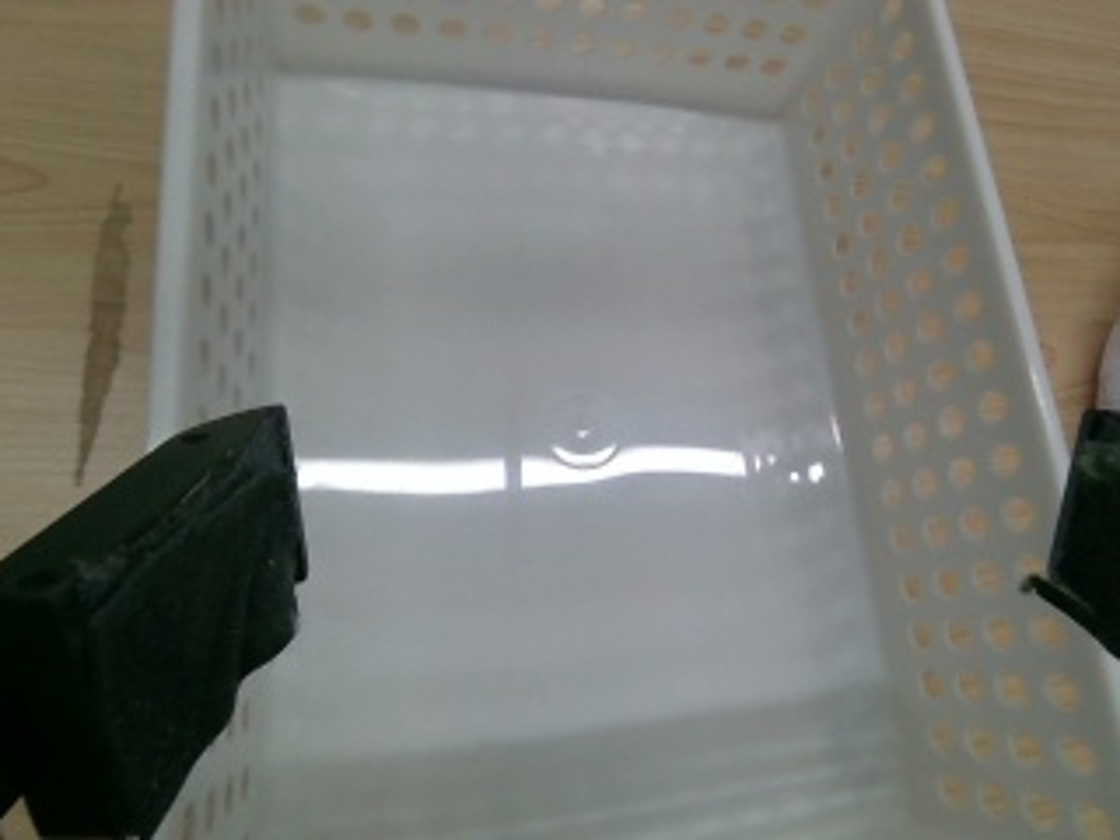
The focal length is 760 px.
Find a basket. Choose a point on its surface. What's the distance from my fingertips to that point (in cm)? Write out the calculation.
Where the fingertips would meet: at (663, 470), depth ≈ 11.4 cm
Basket: at (586, 239), depth ≈ 26.8 cm
Forward = object depth - fingertip depth = 26.8 - 11.4 = 15.4 cm
Right of the fingertips ≈ -1.4 cm
Down from the fingertips ≈ -7.1 cm
Distance = √(forward² + right² + down²) = √(15.4² + (-1.4)² + (-7.1)²) = 17.0 cm
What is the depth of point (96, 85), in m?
0.240
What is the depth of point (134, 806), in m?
0.060
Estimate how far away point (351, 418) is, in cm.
22.9
